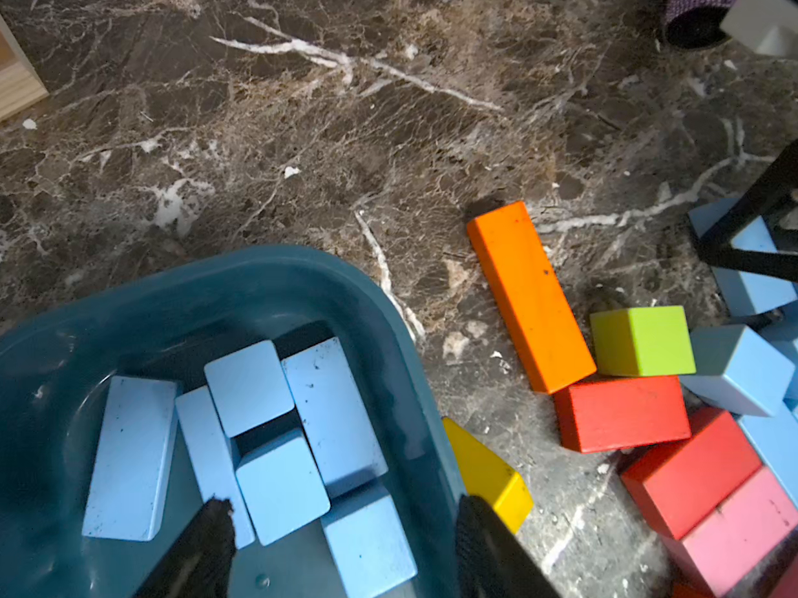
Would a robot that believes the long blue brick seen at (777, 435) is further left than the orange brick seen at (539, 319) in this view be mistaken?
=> yes
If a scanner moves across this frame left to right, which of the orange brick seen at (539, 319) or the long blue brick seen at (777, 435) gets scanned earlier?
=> the orange brick
